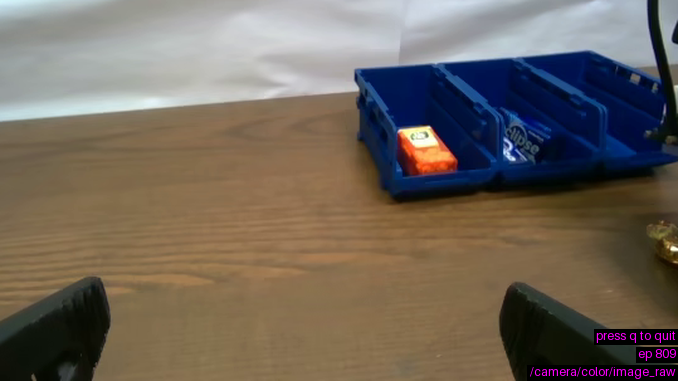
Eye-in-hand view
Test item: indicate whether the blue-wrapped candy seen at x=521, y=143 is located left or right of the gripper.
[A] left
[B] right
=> [B]
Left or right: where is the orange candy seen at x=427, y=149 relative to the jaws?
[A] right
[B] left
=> [A]
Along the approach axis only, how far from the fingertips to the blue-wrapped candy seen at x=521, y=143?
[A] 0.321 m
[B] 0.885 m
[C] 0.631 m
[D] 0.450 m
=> [A]
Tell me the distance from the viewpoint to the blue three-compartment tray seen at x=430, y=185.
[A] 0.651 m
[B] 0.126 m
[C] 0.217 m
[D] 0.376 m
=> [D]
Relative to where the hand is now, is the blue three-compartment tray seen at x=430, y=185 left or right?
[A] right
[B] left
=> [A]
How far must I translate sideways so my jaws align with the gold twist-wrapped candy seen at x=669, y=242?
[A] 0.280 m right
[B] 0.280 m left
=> [A]
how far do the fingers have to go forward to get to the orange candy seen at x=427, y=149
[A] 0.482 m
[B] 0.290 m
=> [B]
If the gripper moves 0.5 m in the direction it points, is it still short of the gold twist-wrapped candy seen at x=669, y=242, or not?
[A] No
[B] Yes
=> [A]
